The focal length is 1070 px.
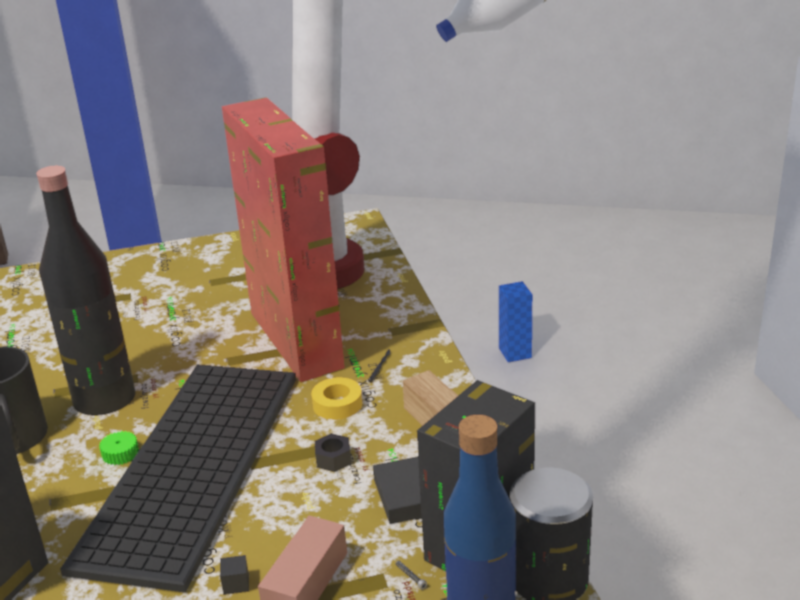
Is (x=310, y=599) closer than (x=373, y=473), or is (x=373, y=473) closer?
(x=310, y=599)

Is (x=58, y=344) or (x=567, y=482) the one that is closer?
(x=567, y=482)

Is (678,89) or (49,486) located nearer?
(49,486)

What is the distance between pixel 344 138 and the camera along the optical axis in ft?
4.677

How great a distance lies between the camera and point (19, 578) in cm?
103.6

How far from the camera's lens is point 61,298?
1.202 metres

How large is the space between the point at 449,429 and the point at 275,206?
0.382 metres

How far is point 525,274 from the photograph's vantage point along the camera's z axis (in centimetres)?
325.9

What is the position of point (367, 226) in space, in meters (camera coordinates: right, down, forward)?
(-0.051, -0.115, 1.680)

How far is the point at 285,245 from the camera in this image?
48.19 inches

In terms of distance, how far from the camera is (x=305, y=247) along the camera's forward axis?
4.058 feet

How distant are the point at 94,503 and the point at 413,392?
1.209 feet

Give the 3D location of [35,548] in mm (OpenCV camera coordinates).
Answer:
(-356, 243, 1050)

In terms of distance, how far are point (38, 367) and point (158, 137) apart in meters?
2.623

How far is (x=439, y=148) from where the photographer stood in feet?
11.992

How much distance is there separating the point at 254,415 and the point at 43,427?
0.248 metres

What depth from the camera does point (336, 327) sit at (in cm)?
130.7
